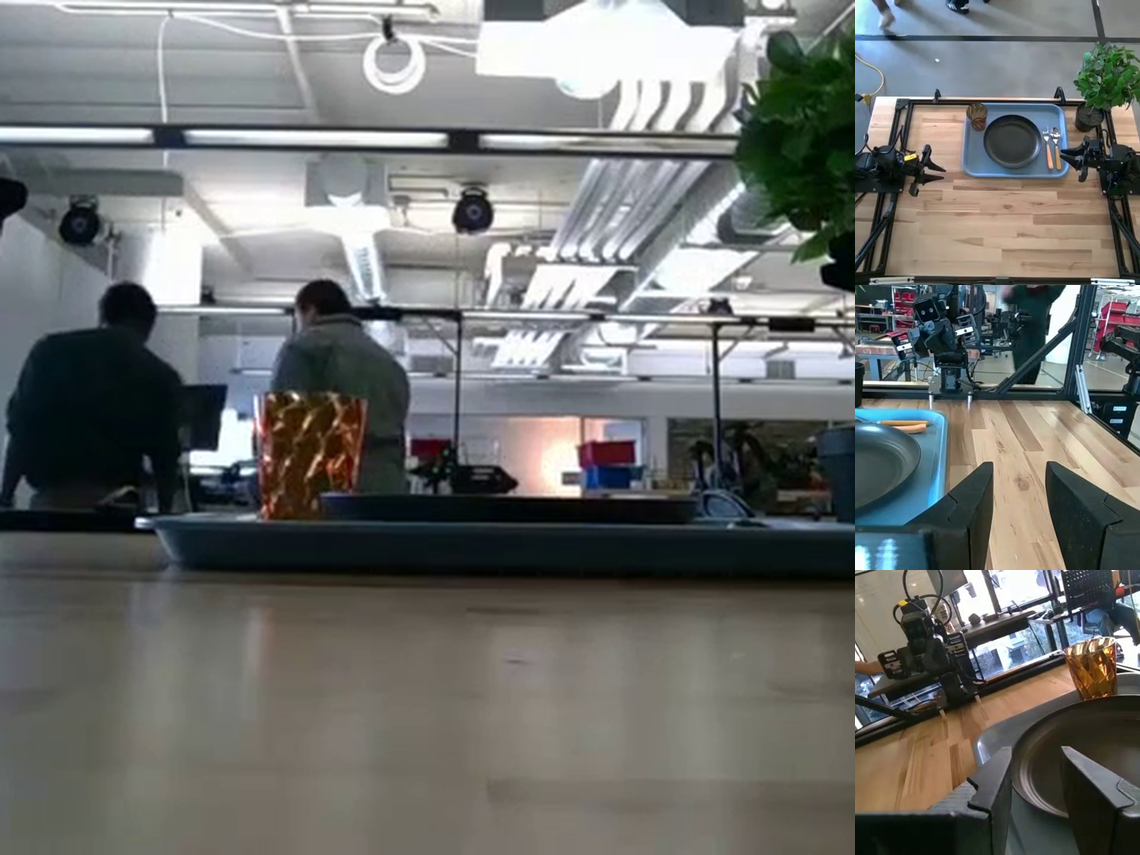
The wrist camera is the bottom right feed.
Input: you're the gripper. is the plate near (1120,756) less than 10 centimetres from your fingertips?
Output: No
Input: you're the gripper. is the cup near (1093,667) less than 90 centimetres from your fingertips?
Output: Yes
